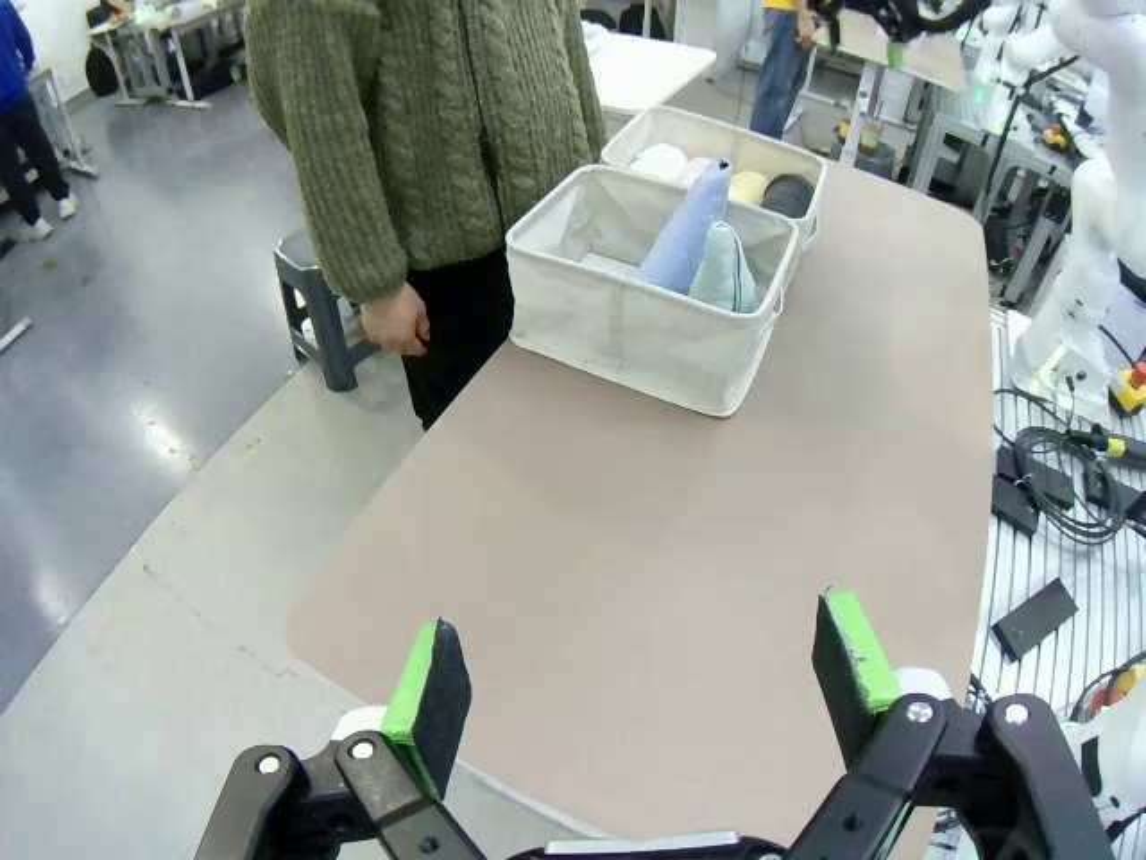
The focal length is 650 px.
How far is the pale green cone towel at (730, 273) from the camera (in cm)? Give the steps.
True size ~ 6.6 cm
Edges: (720, 308), (740, 242)
Apparent size = sqrt((740 - 720)**2 + (308 - 242)**2) = 69 px
Distance = focal length * true size / apparent size = 650 * 6.6 / 69 = 62.2 cm
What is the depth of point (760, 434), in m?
0.680
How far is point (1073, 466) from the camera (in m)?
0.838
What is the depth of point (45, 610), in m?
1.358
